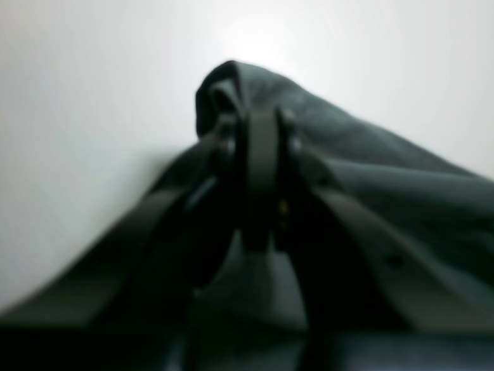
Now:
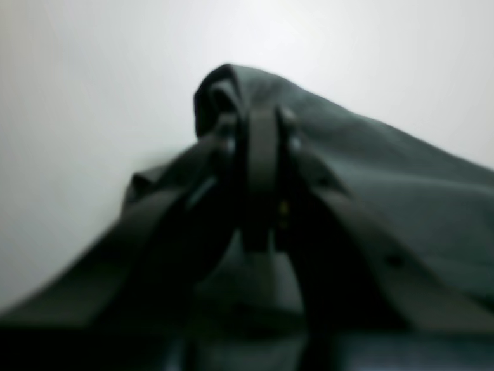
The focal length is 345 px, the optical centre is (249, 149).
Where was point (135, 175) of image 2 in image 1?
hidden
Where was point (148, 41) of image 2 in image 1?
[128, 114]
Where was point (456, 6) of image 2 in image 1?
[444, 66]
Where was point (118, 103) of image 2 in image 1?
[96, 182]
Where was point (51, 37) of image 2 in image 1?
[25, 113]
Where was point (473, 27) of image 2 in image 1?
[461, 87]
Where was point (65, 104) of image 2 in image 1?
[39, 185]
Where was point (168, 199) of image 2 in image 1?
on the gripper
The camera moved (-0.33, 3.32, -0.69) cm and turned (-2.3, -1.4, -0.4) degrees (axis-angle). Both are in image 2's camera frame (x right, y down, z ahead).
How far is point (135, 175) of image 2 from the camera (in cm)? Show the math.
Same point in image 1: hidden, so can't triangulate
Estimated depth ≈ 17.7 cm
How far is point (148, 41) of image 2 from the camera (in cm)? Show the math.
Same point in image 1: (128, 114)
Lens distortion: small
With the camera's turn undone = (128, 114) rotated by (2.3, 1.4, 0.4) degrees = (137, 99)
Disparity in y = 99 − 41 = 58 px
Pixels from centre = 99 − 149 = -50 px
Depth = (focal length × move down − pixels from centre × move ahead) / disparity = (345 × 3.32 − (-50) × (-0.69)) / 58 = (1145.4 − 34.5) / 58 = 1110.9 / 58 = 19.2 cm
